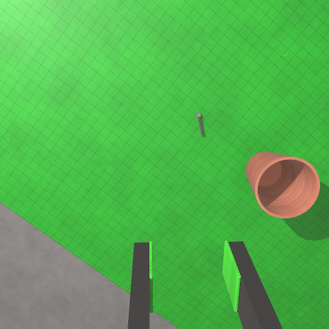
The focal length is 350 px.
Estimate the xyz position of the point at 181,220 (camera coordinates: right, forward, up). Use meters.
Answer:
(0.024, 0.508, -0.081)

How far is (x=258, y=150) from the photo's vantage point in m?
0.487

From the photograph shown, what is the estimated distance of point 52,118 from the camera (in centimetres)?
47.0

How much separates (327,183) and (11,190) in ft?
1.473

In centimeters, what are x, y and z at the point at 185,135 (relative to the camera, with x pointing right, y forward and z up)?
(2.9, 47.9, 4.0)

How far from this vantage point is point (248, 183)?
0.497m

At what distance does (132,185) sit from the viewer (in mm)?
494

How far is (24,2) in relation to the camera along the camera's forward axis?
0.436m

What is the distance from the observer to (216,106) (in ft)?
1.547

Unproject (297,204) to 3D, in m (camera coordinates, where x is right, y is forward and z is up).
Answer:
(0.160, 0.428, -0.049)

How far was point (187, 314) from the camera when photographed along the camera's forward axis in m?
0.543

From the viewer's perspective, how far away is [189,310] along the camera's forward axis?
1.777ft

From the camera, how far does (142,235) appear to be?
512 mm
